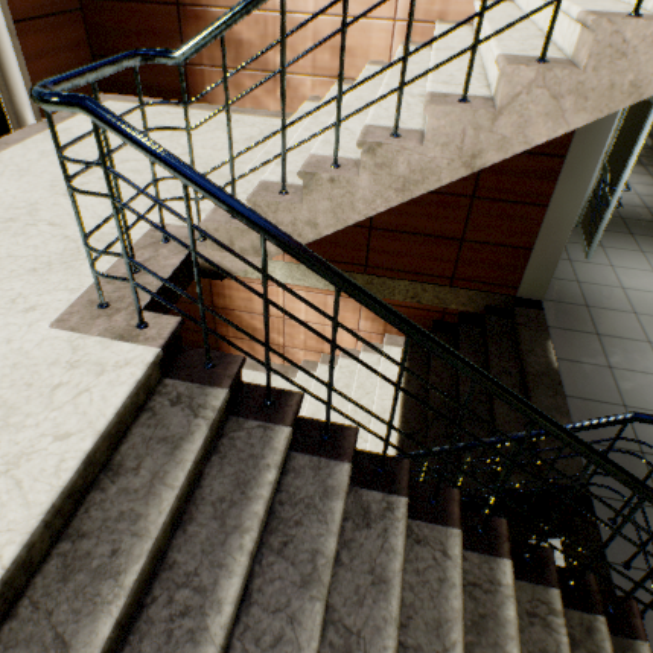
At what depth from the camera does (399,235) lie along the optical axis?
17.8ft

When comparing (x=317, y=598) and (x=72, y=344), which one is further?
(x=72, y=344)

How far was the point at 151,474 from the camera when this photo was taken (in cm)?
181

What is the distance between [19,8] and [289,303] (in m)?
3.94

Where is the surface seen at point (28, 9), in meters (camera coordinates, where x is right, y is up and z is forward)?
(-2.50, 2.65, 3.94)

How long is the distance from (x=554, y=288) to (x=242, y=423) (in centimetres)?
475

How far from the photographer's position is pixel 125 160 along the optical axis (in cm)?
366

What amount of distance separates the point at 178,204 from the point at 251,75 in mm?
2251

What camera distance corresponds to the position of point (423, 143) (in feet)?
7.01

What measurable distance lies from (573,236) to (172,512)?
6.68 metres

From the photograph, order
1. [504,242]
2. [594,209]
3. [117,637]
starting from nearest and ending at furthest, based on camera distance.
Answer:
1. [117,637]
2. [504,242]
3. [594,209]

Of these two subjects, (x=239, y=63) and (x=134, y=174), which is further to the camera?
(x=239, y=63)

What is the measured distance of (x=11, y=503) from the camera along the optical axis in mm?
1509

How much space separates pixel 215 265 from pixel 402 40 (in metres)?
3.45

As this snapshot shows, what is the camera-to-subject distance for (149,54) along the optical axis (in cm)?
217

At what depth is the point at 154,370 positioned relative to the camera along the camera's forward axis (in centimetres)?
210

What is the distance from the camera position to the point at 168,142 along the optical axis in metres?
4.00

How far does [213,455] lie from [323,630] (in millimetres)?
802

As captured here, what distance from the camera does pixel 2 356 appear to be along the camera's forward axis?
199cm

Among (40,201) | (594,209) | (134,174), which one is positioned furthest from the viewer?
(594,209)

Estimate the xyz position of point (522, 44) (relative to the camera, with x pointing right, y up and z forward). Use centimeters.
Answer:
(91, 132, 227)

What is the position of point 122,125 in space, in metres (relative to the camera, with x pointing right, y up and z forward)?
(-0.68, 0.67, 1.59)

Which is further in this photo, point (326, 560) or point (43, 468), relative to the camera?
point (326, 560)
